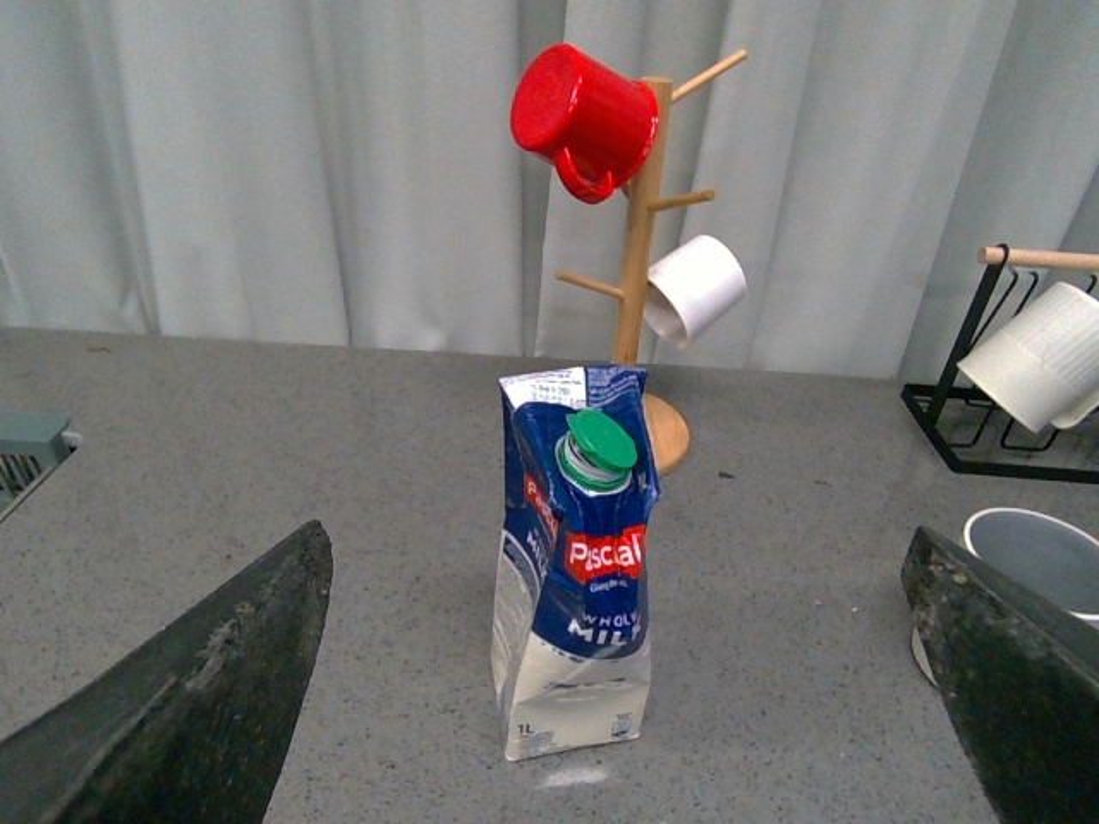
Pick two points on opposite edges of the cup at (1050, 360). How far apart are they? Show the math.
Real span ≈ 9.7 cm
Edges: (1015, 318), (1091, 409)
Span in pixels = √((1091 − 1015)² + (409 − 318)²) = 119 px
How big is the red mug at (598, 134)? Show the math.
Real span ≈ 9.2 cm
Edges: (515, 92), (644, 158)
Span in pixels = √((644 − 515)² + (158 − 92)²) = 145 px
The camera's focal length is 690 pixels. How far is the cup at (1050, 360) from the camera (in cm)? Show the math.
Depth = focal length × real span ÷ span in pixels = 690 × 9.7 ÷ 119 = 56.2 cm
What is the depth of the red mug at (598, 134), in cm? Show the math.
Depth = focal length × real span ÷ span in pixels = 690 × 9.2 ÷ 145 = 43.8 cm
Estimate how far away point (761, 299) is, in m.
0.695
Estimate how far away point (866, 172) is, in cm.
61.7
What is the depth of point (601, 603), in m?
0.270
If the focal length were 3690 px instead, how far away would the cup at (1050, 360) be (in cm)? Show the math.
Depth = focal length × real span ÷ span in pixels = 3690 × 9.7 ÷ 119 = 300.8 cm
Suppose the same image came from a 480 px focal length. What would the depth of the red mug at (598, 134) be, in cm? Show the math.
Depth = focal length × real span ÷ span in pixels = 480 × 9.2 ÷ 145 = 30.5 cm
